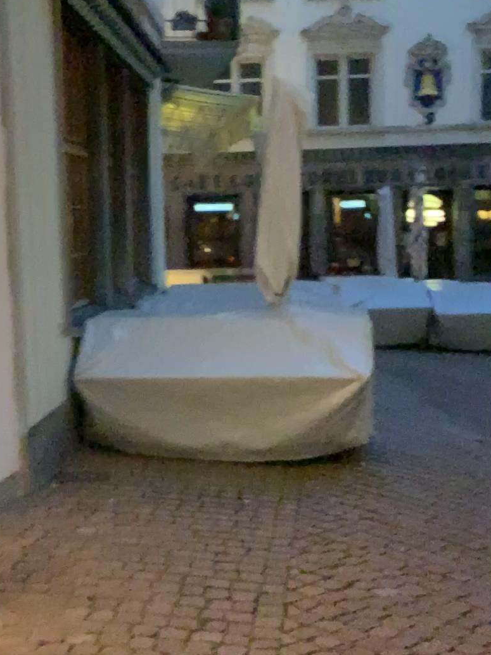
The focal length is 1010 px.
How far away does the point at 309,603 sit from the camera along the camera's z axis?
152 inches

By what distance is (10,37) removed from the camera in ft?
16.0

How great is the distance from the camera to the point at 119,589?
12.8 feet

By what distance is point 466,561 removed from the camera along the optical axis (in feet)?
14.6
